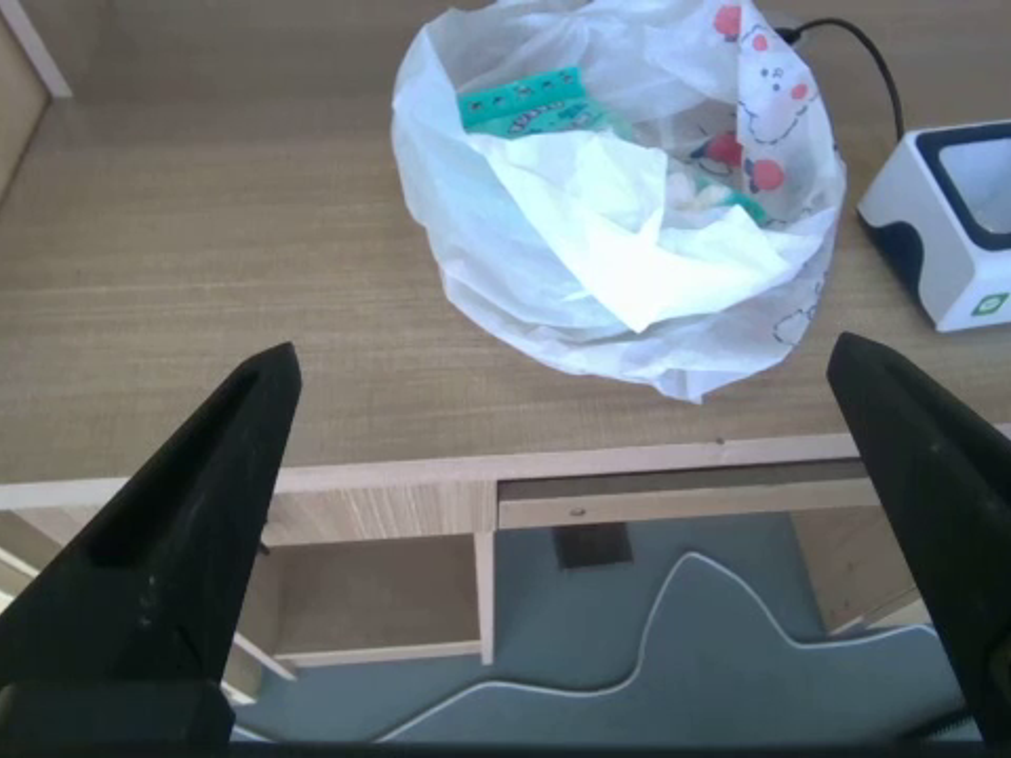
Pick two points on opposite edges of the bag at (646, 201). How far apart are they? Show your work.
Real span ≈ 25.6 cm
Opposite edges: (407, 201), (841, 201)
Apparent span = 841 − 407 = 434 px
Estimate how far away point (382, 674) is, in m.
0.959
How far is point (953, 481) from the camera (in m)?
0.093
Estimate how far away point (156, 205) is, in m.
0.453
